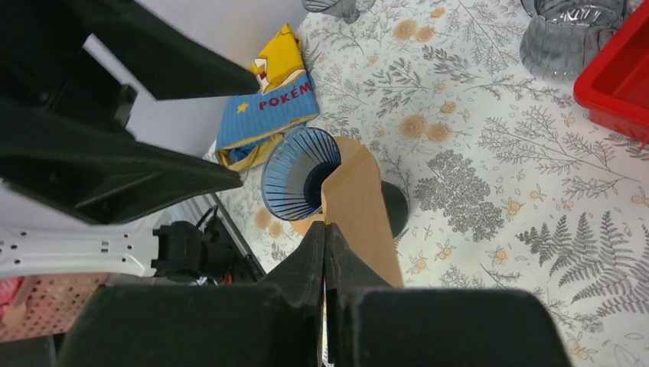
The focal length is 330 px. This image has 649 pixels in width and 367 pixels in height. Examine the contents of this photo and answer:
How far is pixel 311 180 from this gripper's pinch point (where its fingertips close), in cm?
22.7

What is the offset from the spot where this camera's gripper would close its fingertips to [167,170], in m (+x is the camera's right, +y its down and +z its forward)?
(-0.074, -0.026, 0.004)

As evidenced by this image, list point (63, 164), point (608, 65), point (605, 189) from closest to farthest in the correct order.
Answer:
1. point (63, 164)
2. point (608, 65)
3. point (605, 189)

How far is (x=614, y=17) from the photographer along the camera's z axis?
0.322 meters

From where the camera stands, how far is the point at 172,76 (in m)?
0.190

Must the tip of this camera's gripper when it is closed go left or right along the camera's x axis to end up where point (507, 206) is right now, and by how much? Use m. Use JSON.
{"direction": "right", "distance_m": 0.215}

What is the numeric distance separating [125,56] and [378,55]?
455mm

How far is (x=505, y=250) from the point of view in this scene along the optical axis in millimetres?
380

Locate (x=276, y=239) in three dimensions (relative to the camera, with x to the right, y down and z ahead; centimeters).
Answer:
(-8.8, 9.0, 56.9)

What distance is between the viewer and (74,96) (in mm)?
165

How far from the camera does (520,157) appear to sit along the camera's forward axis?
1.308 feet

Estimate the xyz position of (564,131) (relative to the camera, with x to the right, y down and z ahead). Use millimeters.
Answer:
(275, -65, 381)

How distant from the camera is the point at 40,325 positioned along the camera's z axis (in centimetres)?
77.1

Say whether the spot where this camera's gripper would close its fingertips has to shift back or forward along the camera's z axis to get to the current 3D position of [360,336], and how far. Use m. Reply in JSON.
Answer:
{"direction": "back", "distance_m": 0.117}

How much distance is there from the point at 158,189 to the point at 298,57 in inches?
20.76

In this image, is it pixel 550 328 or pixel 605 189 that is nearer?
pixel 550 328

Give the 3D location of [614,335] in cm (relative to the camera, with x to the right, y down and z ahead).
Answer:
(27.3, 14.1, 31.2)

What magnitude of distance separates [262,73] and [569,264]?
59.8 cm

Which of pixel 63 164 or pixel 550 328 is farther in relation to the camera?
pixel 63 164

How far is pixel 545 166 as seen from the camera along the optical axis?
38.2 centimetres

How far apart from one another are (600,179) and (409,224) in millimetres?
214

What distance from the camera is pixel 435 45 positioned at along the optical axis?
0.505 meters

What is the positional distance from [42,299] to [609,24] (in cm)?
108.7

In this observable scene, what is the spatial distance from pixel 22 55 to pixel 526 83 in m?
0.481

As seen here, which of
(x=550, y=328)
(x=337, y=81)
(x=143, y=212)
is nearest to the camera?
(x=550, y=328)

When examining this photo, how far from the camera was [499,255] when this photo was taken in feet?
1.252

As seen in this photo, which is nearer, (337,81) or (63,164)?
(63,164)
